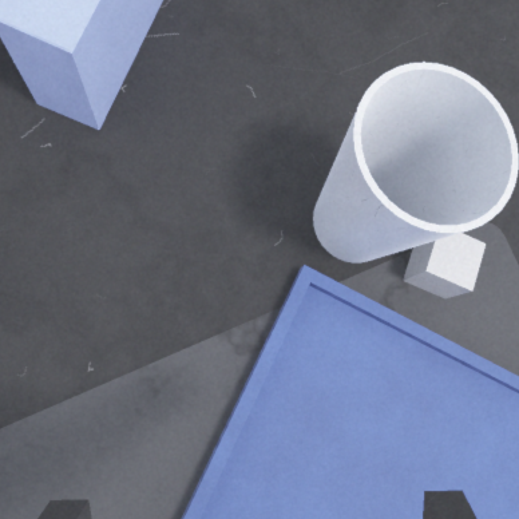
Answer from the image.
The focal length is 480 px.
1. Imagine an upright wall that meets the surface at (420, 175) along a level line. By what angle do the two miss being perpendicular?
84°.
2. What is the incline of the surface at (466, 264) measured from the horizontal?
0°.
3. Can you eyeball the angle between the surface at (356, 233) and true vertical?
6°.
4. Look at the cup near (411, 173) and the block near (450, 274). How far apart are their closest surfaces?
13 millimetres.
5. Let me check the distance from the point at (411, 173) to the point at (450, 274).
62 millimetres.
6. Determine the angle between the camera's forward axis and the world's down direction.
16°.
